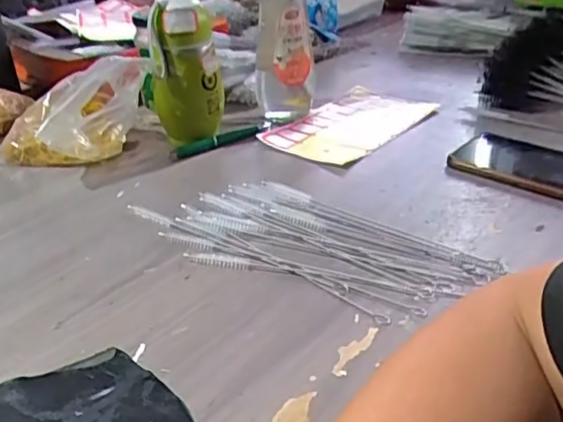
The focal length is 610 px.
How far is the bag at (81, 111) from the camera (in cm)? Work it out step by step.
Opposite edges: (3, 157), (144, 60)
True size ≈ 18.7 cm
Size in the image = sqrt((144 - 3)^2 + (157 - 60)^2) = 171 px
Distance = focal length * true size / size in the image = 610 * 18.7 / 171 = 66.7 cm
